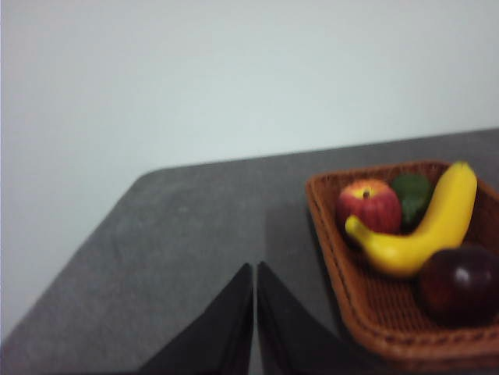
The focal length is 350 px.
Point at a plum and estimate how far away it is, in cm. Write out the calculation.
Pixel: (458, 283)
Endpoints: (457, 248), (457, 325)
Apparent size = 325 - 248 = 77 px
True size ≈ 5.8 cm
Depth = focal length * true size / apparent size = 350 * 5.8 / 77 = 26.4 cm
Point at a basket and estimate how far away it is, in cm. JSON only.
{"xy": [355, 308], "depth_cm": 25.3}
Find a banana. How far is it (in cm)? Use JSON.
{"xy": [425, 230], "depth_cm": 34.2}
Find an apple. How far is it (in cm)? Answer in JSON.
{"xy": [368, 205], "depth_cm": 36.1}
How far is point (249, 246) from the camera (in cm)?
44.8
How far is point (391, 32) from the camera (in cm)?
64.2
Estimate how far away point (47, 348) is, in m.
0.339
